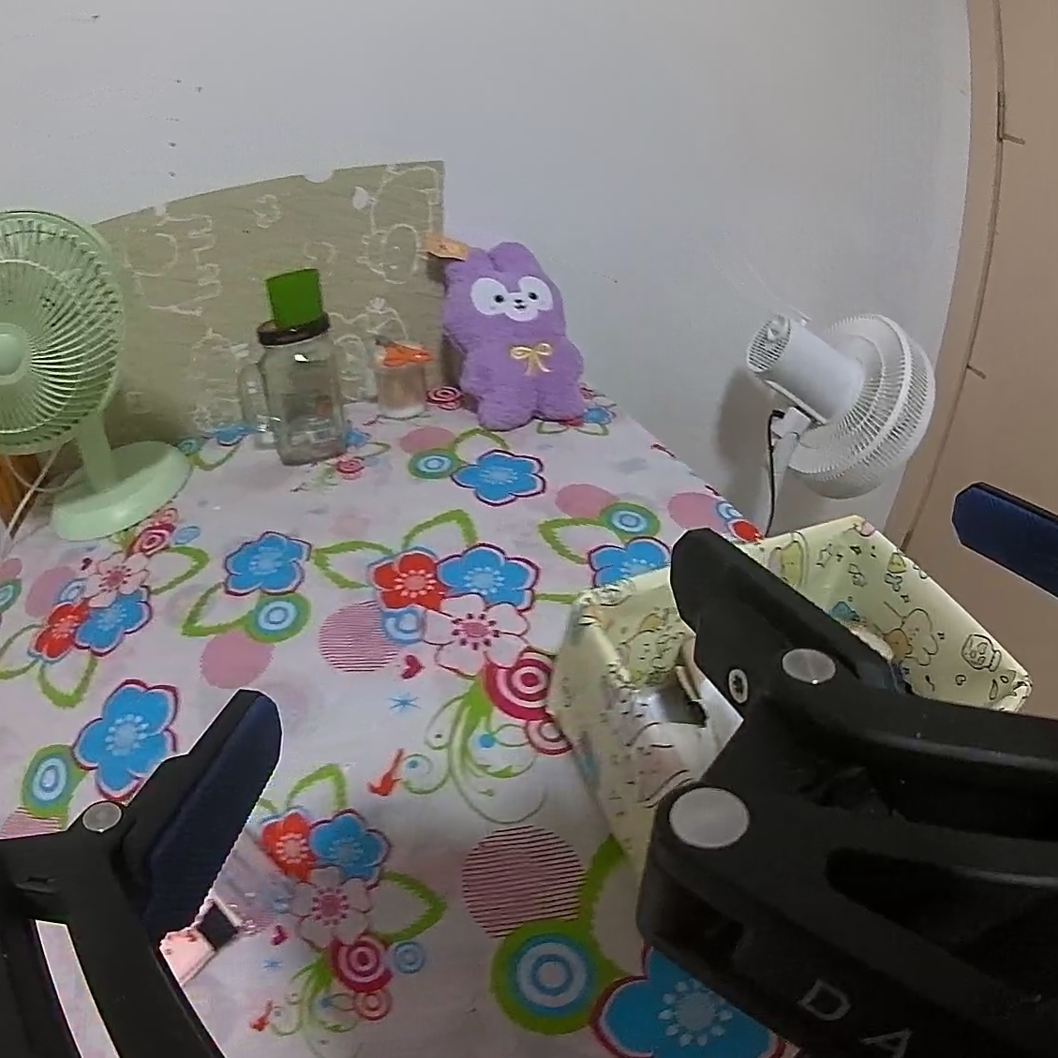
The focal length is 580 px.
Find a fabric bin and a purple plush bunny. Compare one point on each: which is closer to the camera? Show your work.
Fabric bin: pixel (618, 697), depth ~ 20.9 cm
Purple plush bunny: pixel (502, 308), depth ~ 57.3 cm
Comparison: 20.9 < 57.3
Closer: fabric bin
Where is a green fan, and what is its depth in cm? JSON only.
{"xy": [29, 393], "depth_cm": 33.1}
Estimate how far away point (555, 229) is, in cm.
63.5
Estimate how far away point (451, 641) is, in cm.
36.0
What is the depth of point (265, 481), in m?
0.529
